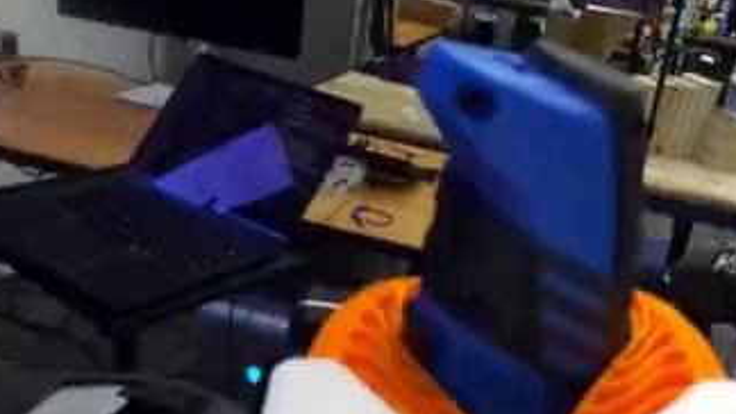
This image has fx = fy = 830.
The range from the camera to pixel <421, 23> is three hundred seventy-six centimetres.
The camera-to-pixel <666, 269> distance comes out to two hundred eighty-seven centimetres.
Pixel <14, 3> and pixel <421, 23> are one hundred ninety centimetres apart.
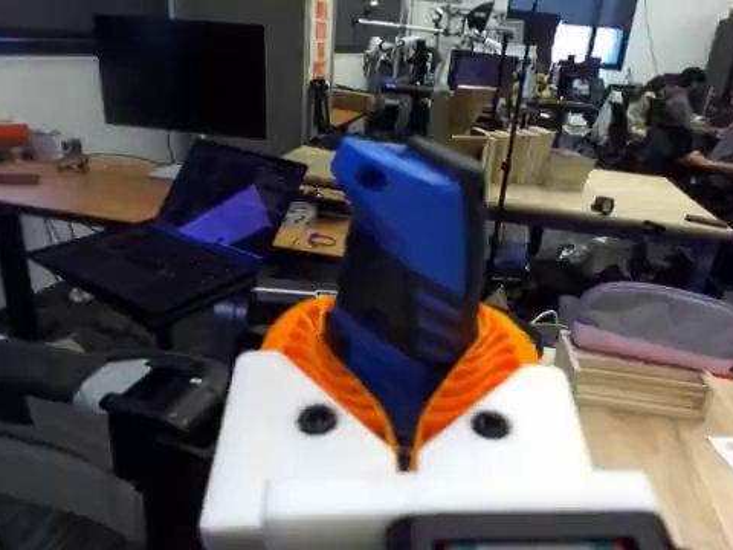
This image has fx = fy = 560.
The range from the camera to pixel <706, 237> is two hundred four centimetres.
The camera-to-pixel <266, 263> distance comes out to one hundred centimetres.
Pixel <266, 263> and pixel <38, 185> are ninety-six centimetres apart.
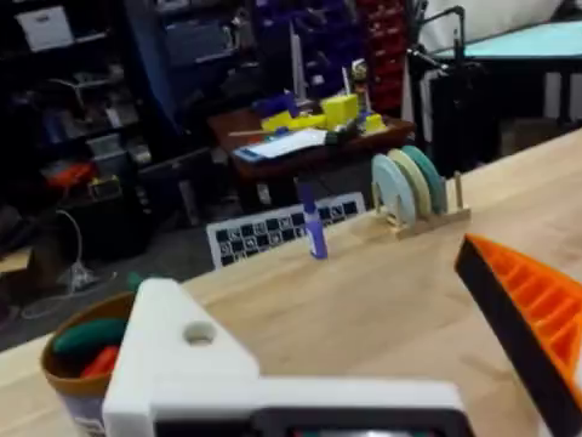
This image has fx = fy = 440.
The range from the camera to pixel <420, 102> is three hundred sixteen centimetres.
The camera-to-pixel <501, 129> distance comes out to two hundred fifty-five centimetres.
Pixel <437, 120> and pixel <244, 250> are one hundred sixty-eight centimetres apart.
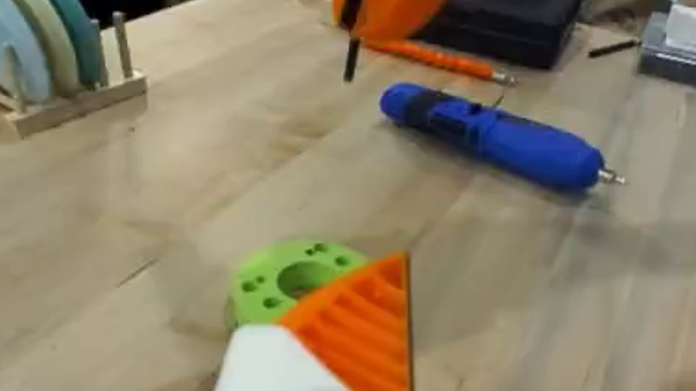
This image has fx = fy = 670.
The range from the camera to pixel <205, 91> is sixty-six centimetres.
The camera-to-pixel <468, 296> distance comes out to forty-three centimetres.
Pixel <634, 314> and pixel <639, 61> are fifty-one centimetres apart.
